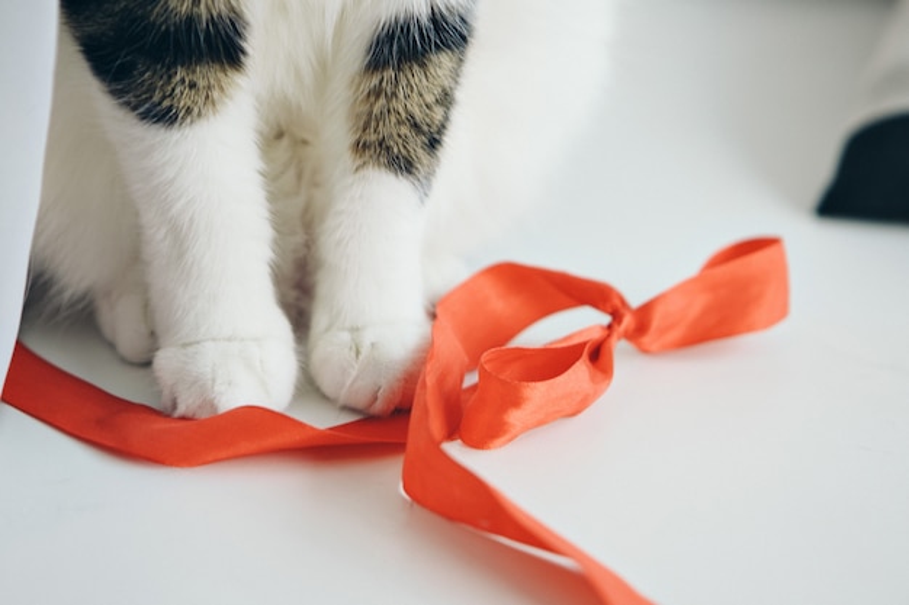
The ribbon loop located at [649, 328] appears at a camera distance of 36.3 centimeters.
